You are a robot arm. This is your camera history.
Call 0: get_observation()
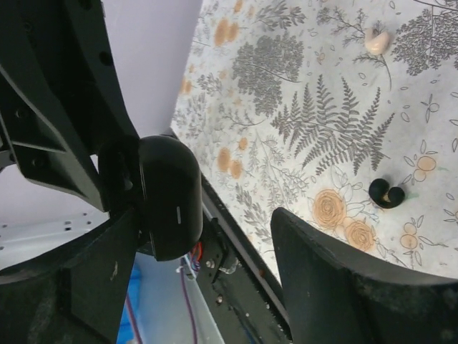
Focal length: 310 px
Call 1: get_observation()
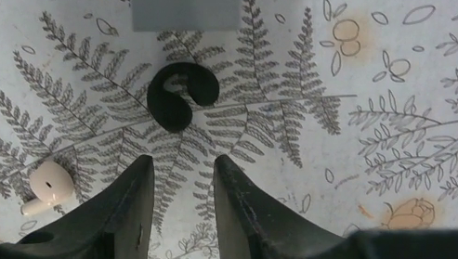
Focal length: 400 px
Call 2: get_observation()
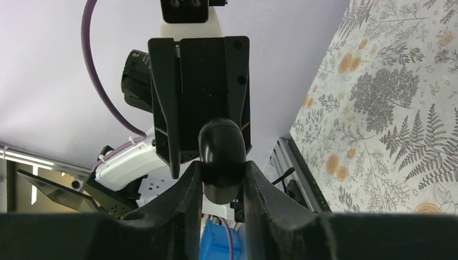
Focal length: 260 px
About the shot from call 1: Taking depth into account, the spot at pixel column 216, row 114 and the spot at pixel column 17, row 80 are 80 millimeters apart.
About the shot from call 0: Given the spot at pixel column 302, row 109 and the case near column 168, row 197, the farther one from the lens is the spot at pixel column 302, row 109.
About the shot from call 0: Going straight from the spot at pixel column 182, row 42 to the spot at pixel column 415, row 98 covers 536 millimeters.
